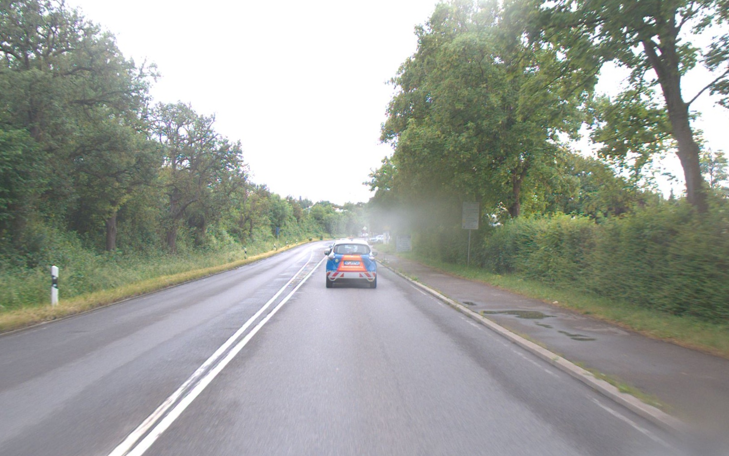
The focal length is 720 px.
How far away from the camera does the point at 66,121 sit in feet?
69.6

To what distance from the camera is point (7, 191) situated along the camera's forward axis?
2082 centimetres

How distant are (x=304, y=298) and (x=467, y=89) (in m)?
15.0

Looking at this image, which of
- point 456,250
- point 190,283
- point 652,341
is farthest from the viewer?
point 456,250

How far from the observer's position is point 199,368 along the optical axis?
830 cm

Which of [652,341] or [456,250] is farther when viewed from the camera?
[456,250]

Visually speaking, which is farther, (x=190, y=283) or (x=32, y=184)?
(x=190, y=283)

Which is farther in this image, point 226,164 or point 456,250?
point 226,164

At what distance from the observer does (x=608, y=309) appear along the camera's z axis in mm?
14543

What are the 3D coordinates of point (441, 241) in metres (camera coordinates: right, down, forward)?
(4.73, 0.81, 44.53)

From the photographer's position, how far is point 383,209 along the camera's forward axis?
72130 millimetres

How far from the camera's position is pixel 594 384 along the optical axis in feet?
25.2

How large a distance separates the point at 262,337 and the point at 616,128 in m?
12.1

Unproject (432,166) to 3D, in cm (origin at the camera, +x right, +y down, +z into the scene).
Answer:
(305, -265, 3272)

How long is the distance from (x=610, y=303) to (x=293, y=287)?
9.80 meters

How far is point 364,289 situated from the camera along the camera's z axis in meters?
21.6

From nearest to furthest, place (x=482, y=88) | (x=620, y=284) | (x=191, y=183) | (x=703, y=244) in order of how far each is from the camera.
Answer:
(x=703, y=244)
(x=620, y=284)
(x=482, y=88)
(x=191, y=183)

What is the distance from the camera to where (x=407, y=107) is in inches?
1462

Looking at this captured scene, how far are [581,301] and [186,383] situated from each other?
10.9 m

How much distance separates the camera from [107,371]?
8207 mm

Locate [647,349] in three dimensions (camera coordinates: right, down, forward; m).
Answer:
(3.75, 1.54, 9.61)

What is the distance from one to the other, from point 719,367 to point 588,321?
463cm

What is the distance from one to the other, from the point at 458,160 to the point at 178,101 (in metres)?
22.5
